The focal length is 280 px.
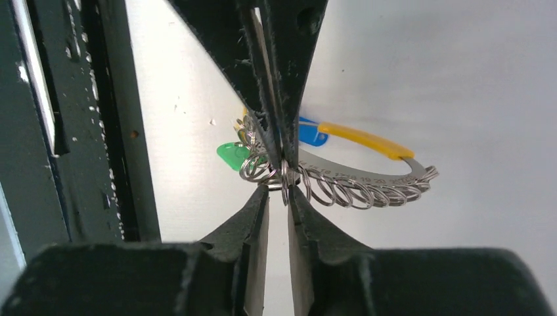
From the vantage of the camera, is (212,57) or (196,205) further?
(196,205)

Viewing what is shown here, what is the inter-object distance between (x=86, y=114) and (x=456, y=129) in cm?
36.9

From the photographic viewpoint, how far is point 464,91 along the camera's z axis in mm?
270

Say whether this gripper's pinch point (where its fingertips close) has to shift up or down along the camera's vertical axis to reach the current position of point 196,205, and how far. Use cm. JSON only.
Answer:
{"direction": "down", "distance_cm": 3.4}

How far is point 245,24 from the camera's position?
0.084 meters

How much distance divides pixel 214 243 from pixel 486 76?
30.3 centimetres

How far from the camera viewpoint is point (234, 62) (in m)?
0.094

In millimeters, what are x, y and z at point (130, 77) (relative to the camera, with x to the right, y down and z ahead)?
(-152, -81, 282)

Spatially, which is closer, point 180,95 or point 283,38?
point 283,38

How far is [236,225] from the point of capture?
9.1 centimetres

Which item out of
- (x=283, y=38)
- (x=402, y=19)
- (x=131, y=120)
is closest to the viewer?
(x=283, y=38)

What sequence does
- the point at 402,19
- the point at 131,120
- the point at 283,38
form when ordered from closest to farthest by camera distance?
the point at 283,38 → the point at 402,19 → the point at 131,120

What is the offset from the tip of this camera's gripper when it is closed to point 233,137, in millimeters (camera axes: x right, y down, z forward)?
(-46, -38, 136)

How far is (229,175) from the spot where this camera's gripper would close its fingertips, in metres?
0.156

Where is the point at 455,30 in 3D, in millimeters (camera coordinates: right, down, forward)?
(159, -116, 255)

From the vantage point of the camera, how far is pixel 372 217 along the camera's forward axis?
1.010 feet

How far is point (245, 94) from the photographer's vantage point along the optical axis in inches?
4.14

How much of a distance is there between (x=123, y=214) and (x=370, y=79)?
298 mm

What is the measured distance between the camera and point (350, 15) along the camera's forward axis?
0.253 m

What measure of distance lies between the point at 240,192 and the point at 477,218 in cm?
26.1

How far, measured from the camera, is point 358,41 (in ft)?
0.850

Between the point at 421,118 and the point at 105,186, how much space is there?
33.5 centimetres

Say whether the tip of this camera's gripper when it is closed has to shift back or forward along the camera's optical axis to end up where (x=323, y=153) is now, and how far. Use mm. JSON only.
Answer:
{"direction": "forward", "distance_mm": 139}

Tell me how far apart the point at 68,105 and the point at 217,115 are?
14.8cm

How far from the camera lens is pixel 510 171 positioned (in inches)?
11.47

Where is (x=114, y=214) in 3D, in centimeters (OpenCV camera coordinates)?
(-18.3, 6.1, 30.8)

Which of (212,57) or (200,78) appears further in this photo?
(200,78)
